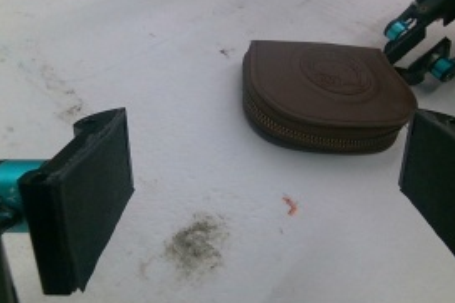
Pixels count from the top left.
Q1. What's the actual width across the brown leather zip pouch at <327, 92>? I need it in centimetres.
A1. About 11 centimetres, judging by the image.

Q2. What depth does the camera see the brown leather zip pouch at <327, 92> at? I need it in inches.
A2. 9 inches or so.

